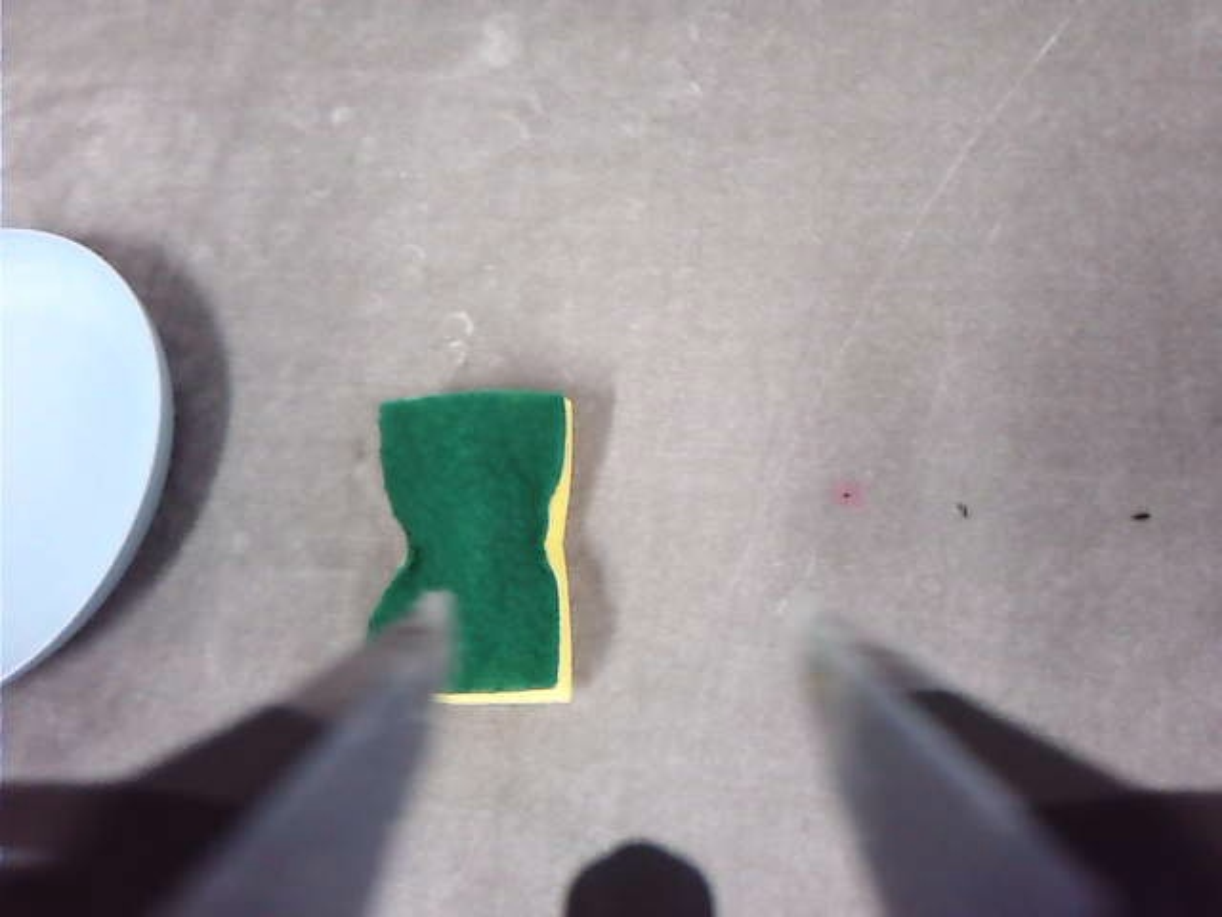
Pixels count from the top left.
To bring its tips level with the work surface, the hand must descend 16.5 cm.
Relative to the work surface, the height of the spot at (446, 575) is 3.3 cm.
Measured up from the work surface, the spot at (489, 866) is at 0.0 cm.
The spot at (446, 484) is 3.4 cm above the work surface.
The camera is 29.8 cm above the work surface.
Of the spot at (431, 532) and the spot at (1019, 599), the spot at (1019, 599) is lower.
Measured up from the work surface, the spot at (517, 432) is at 3.3 cm.
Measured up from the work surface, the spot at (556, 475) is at 2.4 cm.
